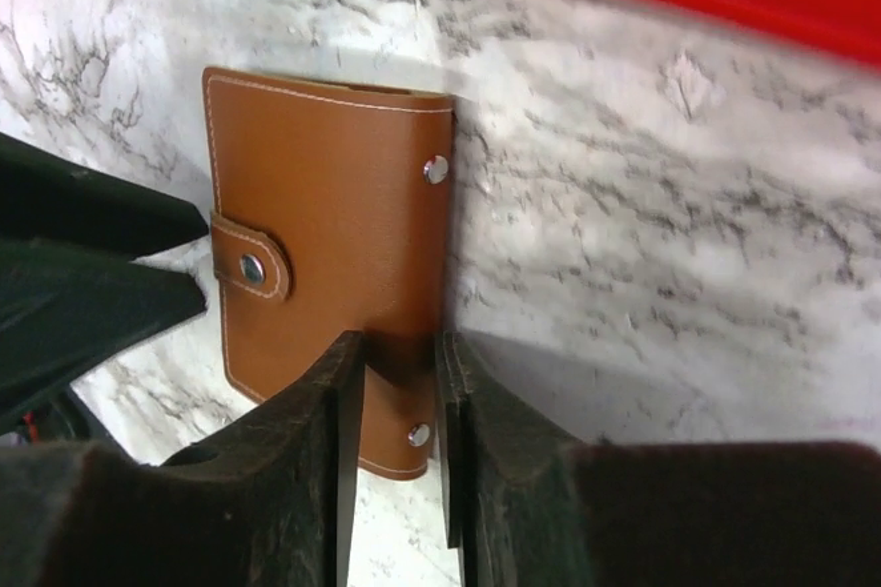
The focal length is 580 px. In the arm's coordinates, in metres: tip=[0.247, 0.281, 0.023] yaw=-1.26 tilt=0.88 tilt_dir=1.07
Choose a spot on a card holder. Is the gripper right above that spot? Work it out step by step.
Card holder: at (328, 151)
Going straight down, the gripper lands at: (402, 342)
Error right in the image ~ -0.014 m
Error up in the image ~ 0.048 m
Image right, in the arm's axes = (cos(yaw), sin(yaw)) = (cos(-1.26), sin(-1.26)) = (0.306, -0.952)
Image up, in the arm's axes = (-sin(yaw), cos(yaw)) = (0.952, 0.306)
Move = error right * image right + error up * image up = -0.014 * (0.306, -0.952) + 0.048 * (0.952, 0.306) = (0.041, 0.028) m
Target = tip + move = (0.247, 0.281) + (0.041, 0.028) = (0.288, 0.309) m
Length of the move = sqrt(0.041**2 + 0.028**2) = 0.050 m
Lined up (within 0.02 m)? 0.050 >= 0.02, so no
